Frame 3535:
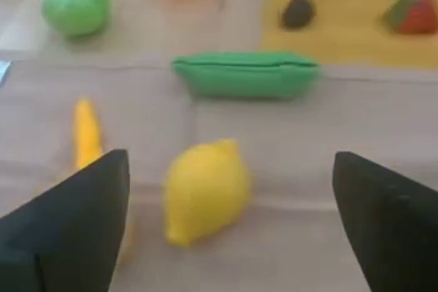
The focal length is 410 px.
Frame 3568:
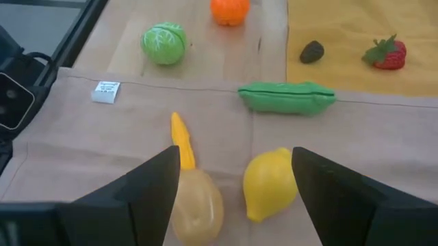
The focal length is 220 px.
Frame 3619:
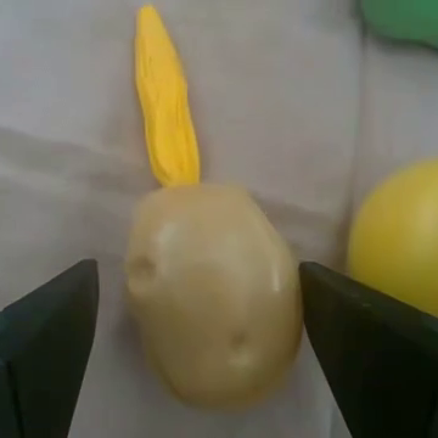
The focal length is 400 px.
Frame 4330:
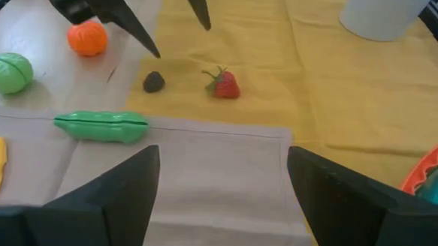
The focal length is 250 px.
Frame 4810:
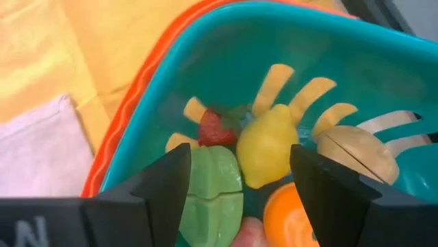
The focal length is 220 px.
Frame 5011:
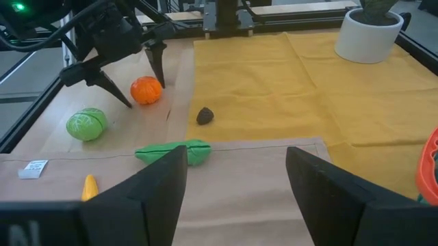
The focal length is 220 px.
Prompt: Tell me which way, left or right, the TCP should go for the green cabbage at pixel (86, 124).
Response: Left.

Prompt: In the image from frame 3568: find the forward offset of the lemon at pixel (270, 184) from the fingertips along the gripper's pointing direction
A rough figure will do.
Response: ~42 millimetres.

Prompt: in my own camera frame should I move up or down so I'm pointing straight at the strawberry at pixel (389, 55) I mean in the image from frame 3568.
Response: Up.

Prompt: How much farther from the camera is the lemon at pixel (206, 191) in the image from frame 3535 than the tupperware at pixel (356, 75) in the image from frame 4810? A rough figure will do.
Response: 81 millimetres.

